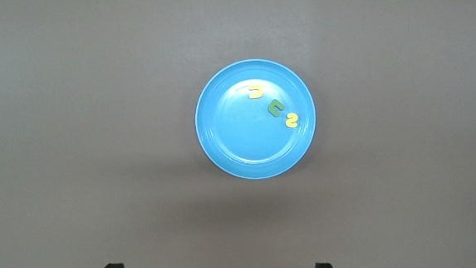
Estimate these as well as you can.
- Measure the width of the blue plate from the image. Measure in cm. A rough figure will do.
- Around 20 cm across.
